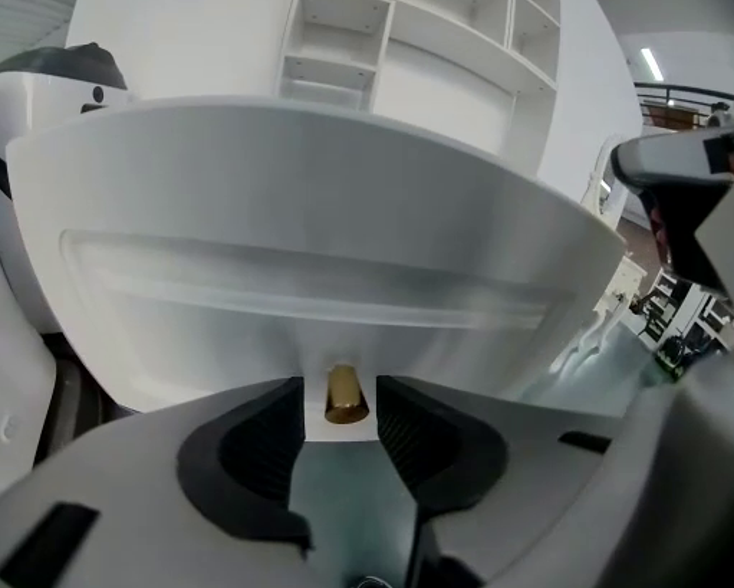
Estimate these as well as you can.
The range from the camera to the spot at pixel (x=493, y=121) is 74.0 centimetres.
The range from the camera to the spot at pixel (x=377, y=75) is 42.3 centimetres.
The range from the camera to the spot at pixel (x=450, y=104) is 67.8 centimetres.
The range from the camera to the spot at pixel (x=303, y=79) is 52.5 centimetres.
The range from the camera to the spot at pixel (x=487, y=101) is 68.4 centimetres.
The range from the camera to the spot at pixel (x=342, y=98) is 61.0 centimetres.
